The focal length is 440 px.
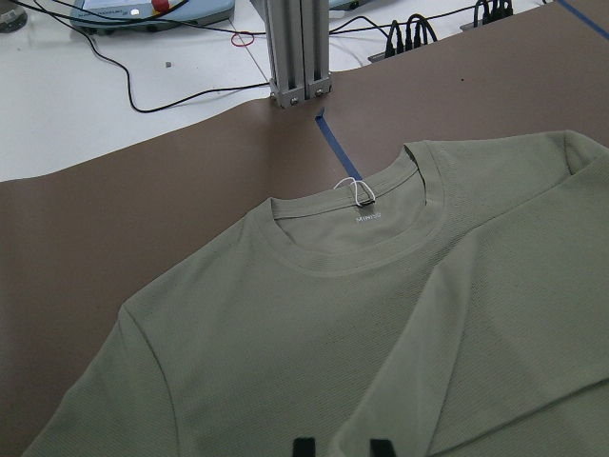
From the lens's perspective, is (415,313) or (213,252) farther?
(213,252)

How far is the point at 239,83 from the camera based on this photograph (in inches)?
28.13

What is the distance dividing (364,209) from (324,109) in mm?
149

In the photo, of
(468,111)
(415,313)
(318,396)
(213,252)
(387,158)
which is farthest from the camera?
(468,111)

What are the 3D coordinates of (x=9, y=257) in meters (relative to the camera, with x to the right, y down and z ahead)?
(-0.292, 0.030, 0.432)

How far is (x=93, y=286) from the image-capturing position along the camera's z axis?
1.347 ft

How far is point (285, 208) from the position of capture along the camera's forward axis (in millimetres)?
446

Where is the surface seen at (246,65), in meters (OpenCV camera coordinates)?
(-0.099, -0.272, 0.739)

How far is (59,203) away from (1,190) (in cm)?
7.4

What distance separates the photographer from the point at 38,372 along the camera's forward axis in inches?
14.52

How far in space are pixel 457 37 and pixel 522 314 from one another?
0.39 m

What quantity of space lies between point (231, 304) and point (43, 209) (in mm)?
237

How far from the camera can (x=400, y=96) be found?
52.6cm

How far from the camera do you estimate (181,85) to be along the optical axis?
0.72 meters

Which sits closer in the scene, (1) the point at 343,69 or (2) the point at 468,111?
(2) the point at 468,111

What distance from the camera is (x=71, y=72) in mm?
746

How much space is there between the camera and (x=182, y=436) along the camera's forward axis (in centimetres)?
33.5

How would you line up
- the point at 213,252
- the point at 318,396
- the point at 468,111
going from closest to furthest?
the point at 318,396
the point at 213,252
the point at 468,111

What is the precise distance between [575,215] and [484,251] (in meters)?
0.10

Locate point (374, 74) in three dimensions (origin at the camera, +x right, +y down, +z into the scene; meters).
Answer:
(0.086, -0.190, 0.549)

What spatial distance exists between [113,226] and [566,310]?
42.8cm

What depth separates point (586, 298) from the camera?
377 millimetres

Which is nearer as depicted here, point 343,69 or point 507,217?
point 507,217
